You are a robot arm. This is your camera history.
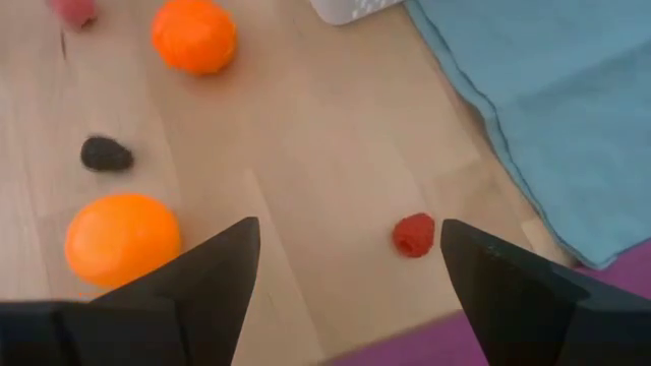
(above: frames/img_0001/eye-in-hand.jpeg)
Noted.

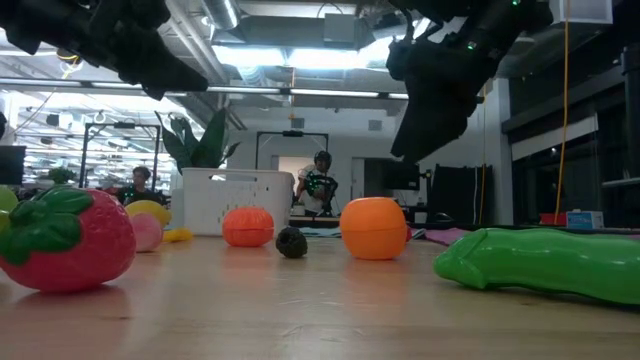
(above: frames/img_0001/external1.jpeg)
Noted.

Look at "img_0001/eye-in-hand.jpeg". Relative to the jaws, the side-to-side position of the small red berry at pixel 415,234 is 1.6 in to the right.
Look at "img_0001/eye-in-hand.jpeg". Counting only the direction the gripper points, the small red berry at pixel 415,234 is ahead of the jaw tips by 2.7 in.
